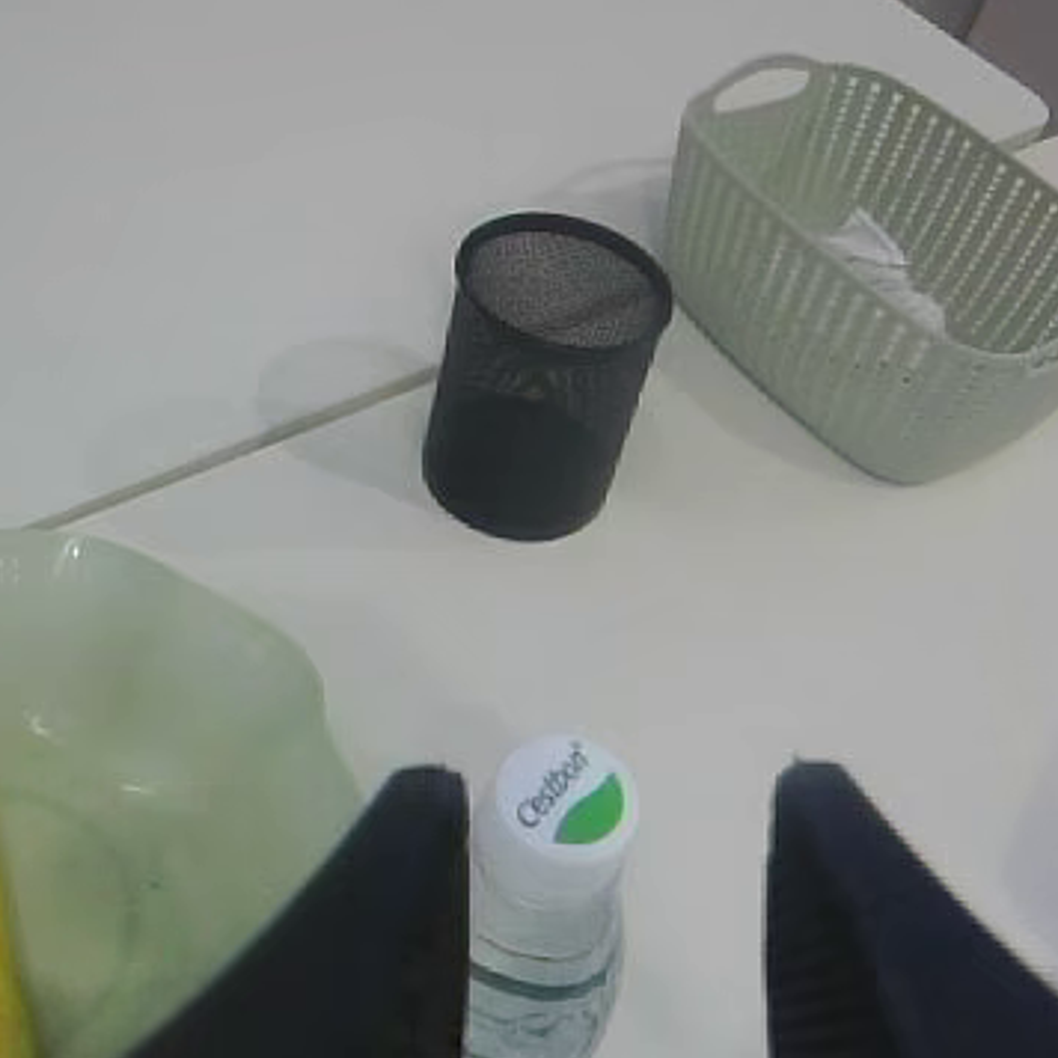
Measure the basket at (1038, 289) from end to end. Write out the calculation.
True size ≈ 21.7 cm
Opposite edges: (692, 102), (1051, 410)
Size in the image = √((1051 − 692)² + (410 − 102)²) = 473 px
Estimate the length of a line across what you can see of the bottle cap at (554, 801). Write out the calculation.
True size ≈ 3.3 cm
Opposite edges: (554, 738), (554, 904)
Size in the image = 904 − 738 = 166 px
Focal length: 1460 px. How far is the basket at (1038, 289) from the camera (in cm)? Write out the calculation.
Depth = focal length × true size / size in the image = 1460 × 21.7 / 473 = 67.0 cm
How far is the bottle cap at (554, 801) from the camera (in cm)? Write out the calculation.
Depth = focal length × true size / size in the image = 1460 × 3.3 / 166 = 29.0 cm
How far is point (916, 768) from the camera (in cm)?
55.4
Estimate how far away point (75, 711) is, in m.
0.46
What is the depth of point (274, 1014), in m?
0.08
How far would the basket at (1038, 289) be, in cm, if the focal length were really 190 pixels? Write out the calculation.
Depth = focal length × true size / size in the image = 190 × 21.7 / 473 = 8.7 cm
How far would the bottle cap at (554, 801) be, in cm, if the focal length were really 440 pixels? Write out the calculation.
Depth = focal length × true size / size in the image = 440 × 3.3 / 166 = 8.7 cm
